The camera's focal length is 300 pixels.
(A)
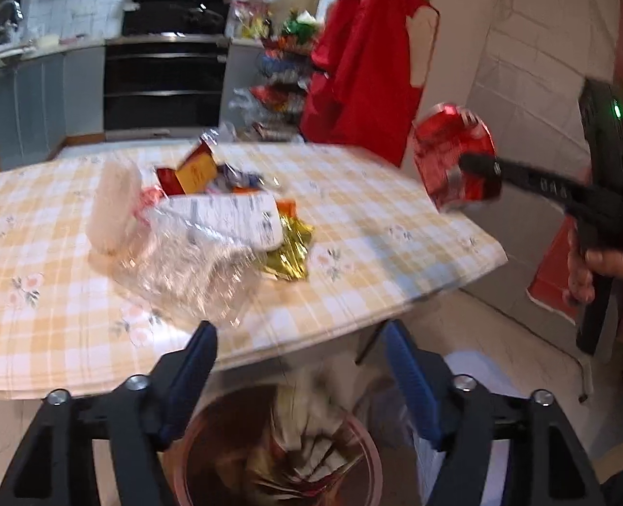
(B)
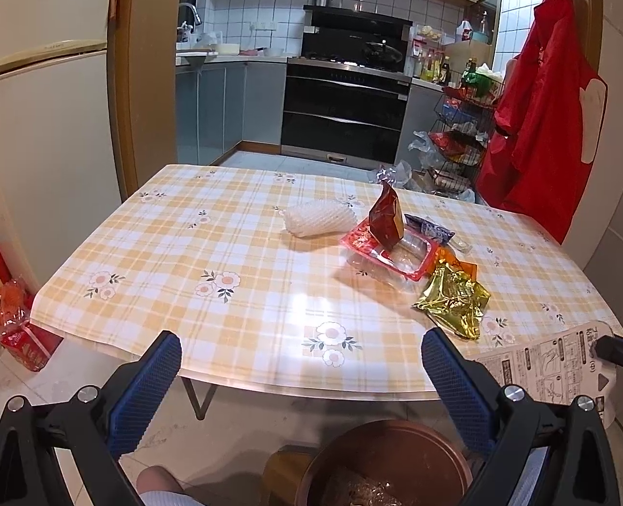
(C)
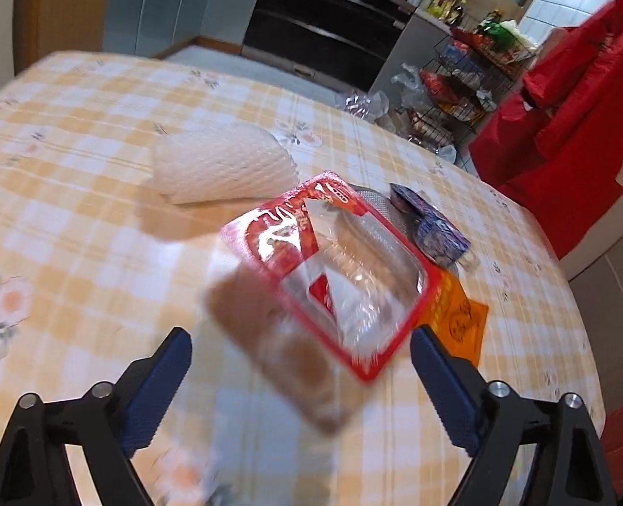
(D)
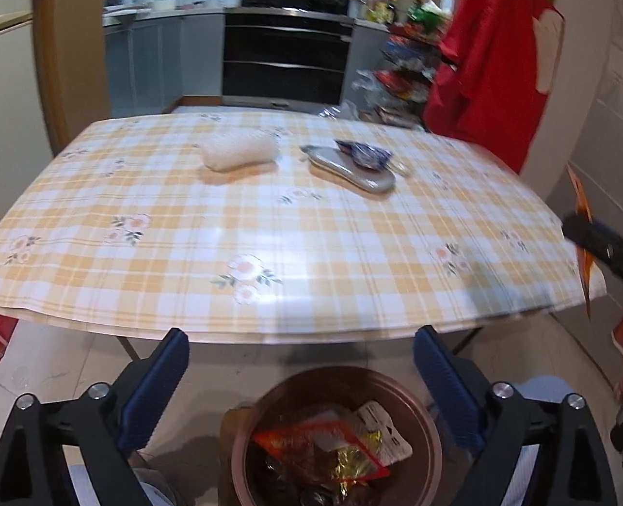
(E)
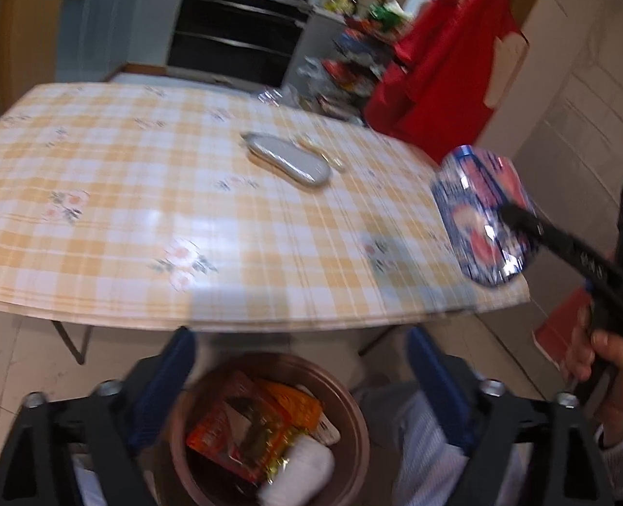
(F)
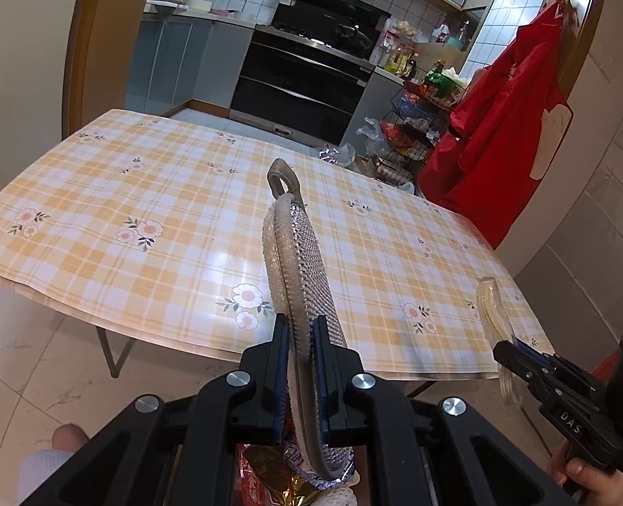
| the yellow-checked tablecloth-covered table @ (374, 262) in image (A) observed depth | 475 mm |
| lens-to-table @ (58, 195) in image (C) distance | 193 mm |
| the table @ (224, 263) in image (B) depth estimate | 466 mm |
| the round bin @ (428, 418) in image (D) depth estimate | 338 mm |
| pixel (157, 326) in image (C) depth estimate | 179 mm |
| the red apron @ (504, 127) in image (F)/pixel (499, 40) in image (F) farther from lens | pixel (499, 40) in image (F) |
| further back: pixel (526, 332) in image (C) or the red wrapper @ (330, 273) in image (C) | pixel (526, 332) in image (C) |
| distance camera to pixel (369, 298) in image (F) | 457 mm |
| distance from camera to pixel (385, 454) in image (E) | 706 mm |
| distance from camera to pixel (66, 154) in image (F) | 417 mm |
